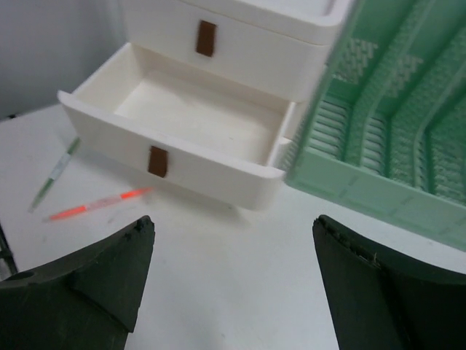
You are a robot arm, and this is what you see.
[INFO] the drawer at (215, 129) forward offset from fingertips along the approach axis (cm): 24.2
[INFO] forward gap from the gripper tips along the approach axis to the green pen at (65, 158) (cm): 23.5
[INFO] the orange pen at (109, 200) lateral side relative to the gripper: left
